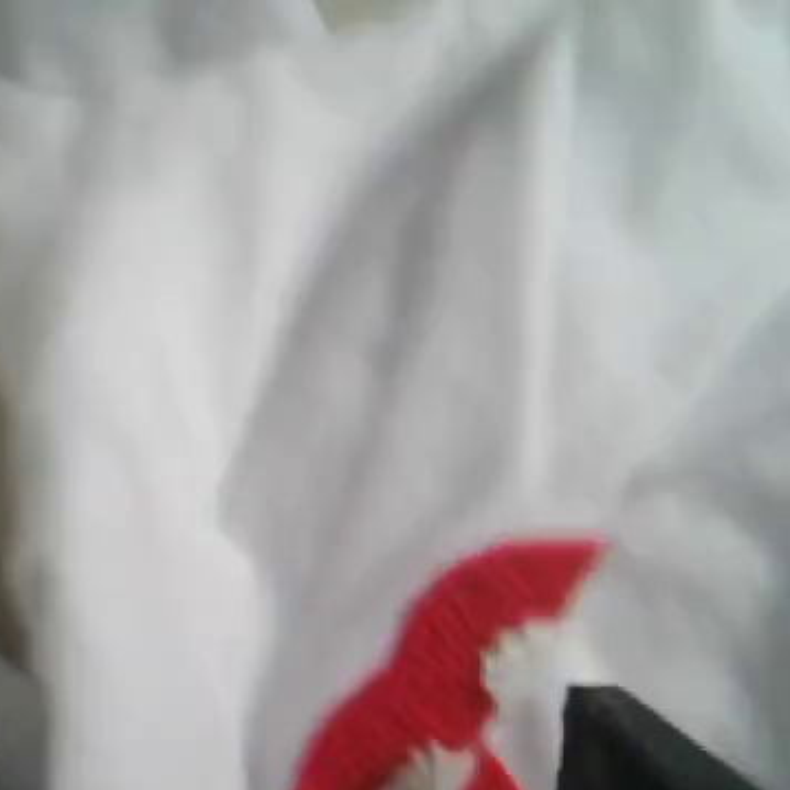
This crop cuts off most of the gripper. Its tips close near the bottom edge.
The white cloth at pixel (313, 357) is how far from the camera?
=> approx. 0.187 m
wrist view, how much up or down to line the jaws with the white cloth at pixel (313, 357)?
=> 0.026 m up
In the left-right direction, how far is the white cloth at pixel (313, 357) from the fingers?
=> 0.007 m to the right
